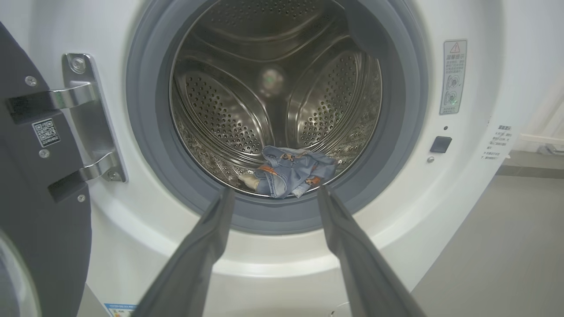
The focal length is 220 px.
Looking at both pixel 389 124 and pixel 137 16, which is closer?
pixel 137 16

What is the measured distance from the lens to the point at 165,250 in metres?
0.30

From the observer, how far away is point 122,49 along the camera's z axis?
0.620ft

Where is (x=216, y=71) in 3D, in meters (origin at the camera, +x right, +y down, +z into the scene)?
(-0.163, -0.247, 0.530)

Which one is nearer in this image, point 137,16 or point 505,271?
point 137,16

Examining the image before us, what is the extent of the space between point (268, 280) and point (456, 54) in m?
0.39

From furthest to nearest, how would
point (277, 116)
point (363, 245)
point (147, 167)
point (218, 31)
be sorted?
1. point (277, 116)
2. point (218, 31)
3. point (147, 167)
4. point (363, 245)

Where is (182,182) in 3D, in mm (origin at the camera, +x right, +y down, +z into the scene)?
(-124, 14, 267)

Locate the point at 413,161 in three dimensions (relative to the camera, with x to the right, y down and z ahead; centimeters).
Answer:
(17.4, -1.2, 28.4)

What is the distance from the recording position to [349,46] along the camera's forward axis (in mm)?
523

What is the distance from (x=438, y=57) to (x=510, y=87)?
9.1cm

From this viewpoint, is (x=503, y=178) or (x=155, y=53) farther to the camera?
(x=503, y=178)

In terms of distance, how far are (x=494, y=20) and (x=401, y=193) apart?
21.7cm

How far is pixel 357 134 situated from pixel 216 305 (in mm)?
498

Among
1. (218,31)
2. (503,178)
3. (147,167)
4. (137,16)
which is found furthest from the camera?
(503,178)

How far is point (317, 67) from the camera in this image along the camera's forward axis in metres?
0.55

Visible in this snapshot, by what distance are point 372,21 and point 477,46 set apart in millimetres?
117

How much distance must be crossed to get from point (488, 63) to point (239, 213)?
344 millimetres

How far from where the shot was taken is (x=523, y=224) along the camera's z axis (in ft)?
2.86

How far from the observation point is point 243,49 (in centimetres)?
50.1

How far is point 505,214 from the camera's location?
0.93 meters

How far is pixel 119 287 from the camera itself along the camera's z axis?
33.4cm

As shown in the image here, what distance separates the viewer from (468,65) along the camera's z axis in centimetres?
22.3
